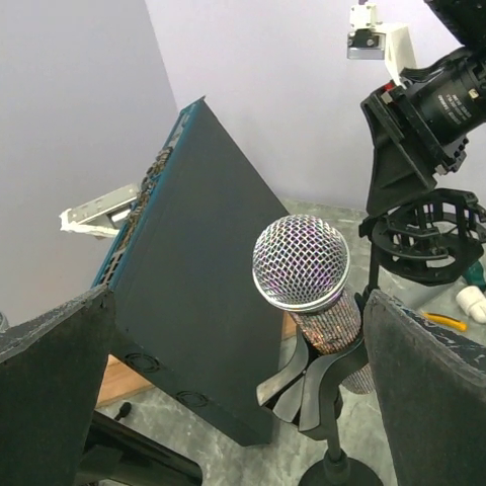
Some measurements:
Could you estimate how far the microphone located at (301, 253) is from the gripper's fingertips in each direction? Please give signed x, y, z in metres, where the axes are x forward, y right, z down.
[0.068, 0.028, -0.014]
